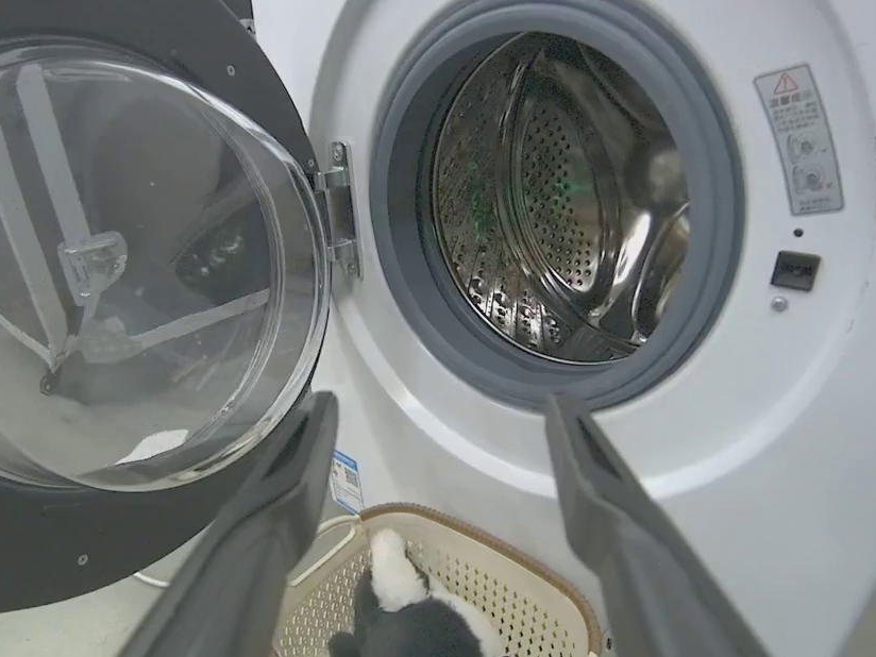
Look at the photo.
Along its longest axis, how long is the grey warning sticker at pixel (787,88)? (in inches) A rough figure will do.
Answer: Somewhere around 3 in.
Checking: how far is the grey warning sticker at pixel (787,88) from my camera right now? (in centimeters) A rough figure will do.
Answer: Depth: 27 cm.
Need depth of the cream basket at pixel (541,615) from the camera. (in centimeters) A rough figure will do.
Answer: About 53 cm.
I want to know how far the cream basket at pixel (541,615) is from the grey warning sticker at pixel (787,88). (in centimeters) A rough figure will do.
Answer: It's about 48 cm.
